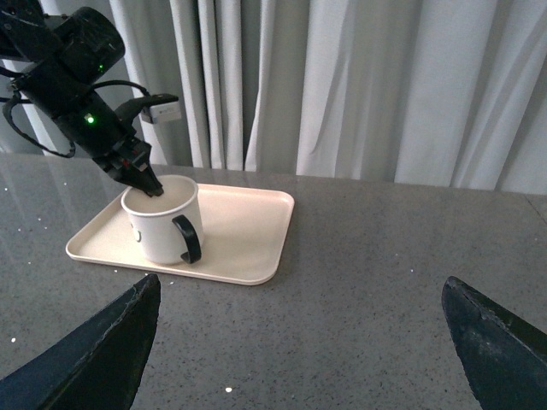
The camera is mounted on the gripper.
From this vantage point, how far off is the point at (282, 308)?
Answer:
Somewhere near 39.7 cm.
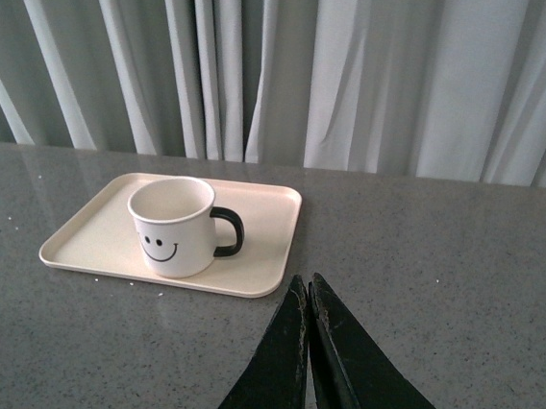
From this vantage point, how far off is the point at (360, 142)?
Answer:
Somewhere near 62.5 cm.
